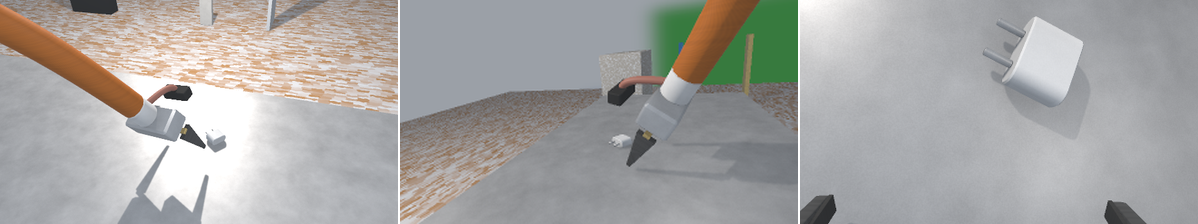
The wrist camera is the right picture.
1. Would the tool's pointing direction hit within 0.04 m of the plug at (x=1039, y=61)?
no
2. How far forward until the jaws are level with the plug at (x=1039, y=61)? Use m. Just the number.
0.045
